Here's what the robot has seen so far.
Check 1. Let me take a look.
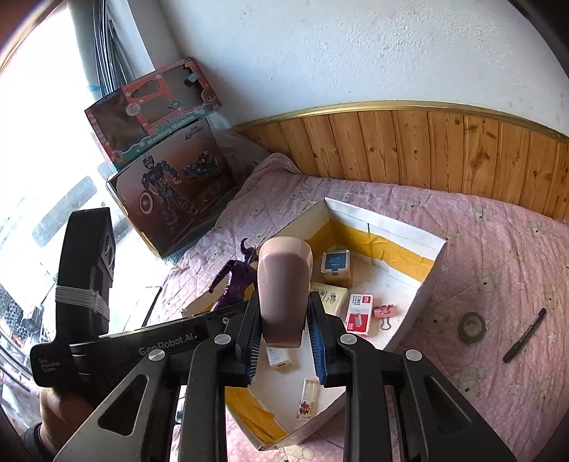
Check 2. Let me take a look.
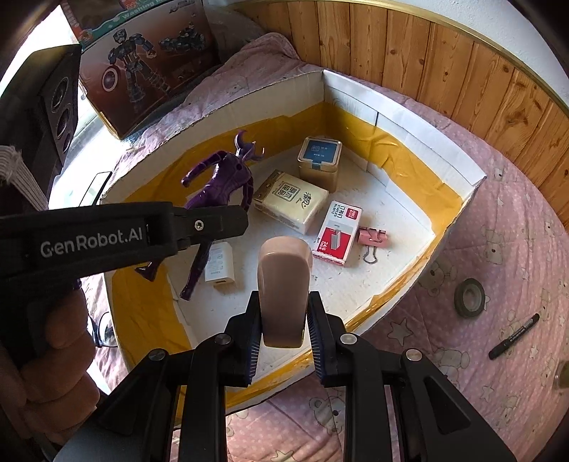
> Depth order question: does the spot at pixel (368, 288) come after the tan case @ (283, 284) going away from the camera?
yes
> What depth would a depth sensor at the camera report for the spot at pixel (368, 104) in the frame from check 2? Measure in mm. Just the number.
190
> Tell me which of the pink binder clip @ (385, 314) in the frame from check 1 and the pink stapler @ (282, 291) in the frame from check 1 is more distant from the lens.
pink binder clip
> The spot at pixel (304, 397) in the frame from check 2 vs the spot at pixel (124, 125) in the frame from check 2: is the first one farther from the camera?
no
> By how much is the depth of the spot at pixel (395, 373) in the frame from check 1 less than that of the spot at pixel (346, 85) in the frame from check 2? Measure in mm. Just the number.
135
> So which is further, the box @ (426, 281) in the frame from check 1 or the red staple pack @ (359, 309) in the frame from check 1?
red staple pack
